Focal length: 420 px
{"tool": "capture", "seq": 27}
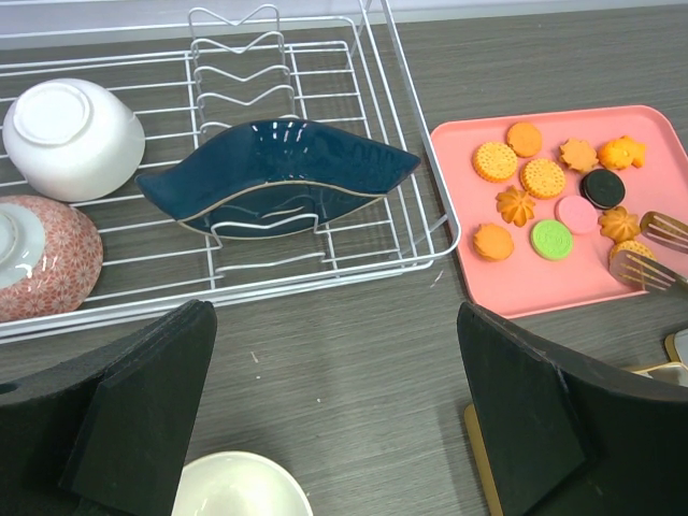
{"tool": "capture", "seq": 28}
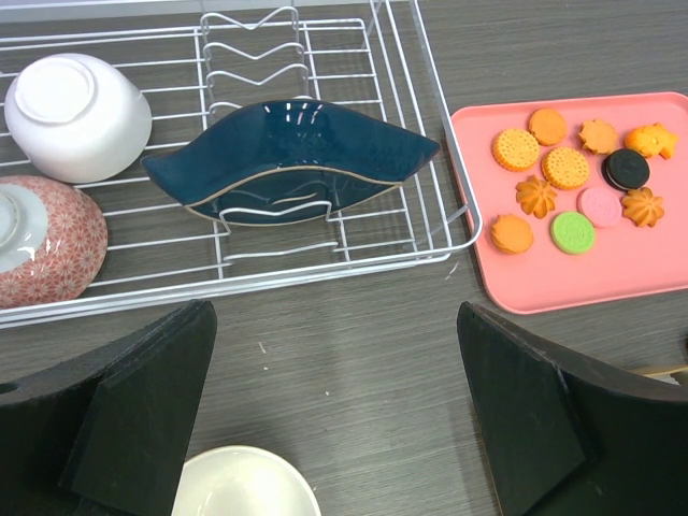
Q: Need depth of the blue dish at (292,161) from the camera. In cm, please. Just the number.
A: 26.5
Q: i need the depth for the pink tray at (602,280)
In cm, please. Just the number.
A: 40.8
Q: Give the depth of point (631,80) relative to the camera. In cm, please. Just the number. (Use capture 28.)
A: 48.8
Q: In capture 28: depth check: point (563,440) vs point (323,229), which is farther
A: point (323,229)
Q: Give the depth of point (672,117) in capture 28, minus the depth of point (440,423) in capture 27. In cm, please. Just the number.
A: 10.9
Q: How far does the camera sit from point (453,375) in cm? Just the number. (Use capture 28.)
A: 36.8
